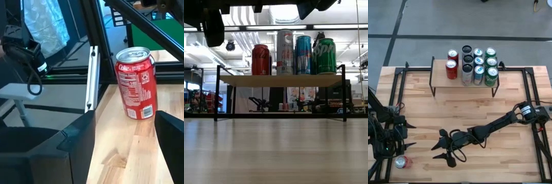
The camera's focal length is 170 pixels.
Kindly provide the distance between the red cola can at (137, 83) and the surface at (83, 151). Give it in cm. 19.2 cm.
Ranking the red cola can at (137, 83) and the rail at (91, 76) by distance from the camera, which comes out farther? The rail.
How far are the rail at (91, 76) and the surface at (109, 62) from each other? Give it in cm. 5.7 cm.
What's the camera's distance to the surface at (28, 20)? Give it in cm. 248.7 cm.
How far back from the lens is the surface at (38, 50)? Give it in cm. 52.2 cm.
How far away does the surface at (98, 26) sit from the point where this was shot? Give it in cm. 34.5 cm.
